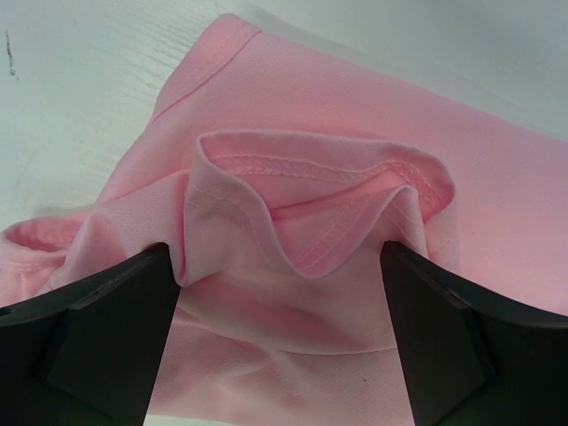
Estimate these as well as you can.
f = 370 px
Prompt: Is the gap between the fingertips and the pink shirt at pixel (469, 191) smaller than 150 mm?
Response: Yes

